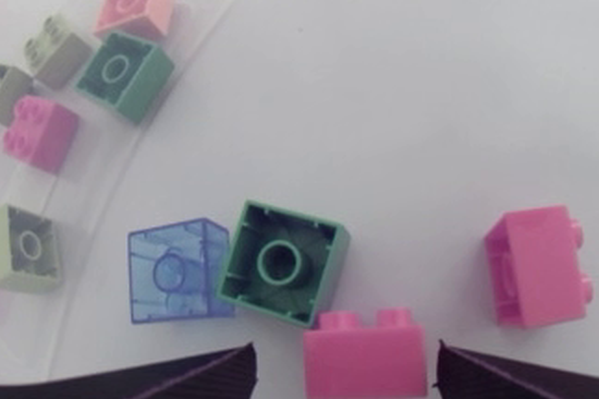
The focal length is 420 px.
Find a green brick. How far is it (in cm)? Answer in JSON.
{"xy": [283, 265], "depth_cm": 12.9}
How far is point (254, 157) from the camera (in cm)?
15.2
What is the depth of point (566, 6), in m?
0.145
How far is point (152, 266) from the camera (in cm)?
12.7
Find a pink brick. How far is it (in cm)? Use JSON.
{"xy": [372, 340], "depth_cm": 10.5}
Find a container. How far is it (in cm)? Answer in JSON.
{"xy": [119, 181], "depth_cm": 16.0}
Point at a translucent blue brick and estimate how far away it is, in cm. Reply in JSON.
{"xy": [180, 272], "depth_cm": 12.6}
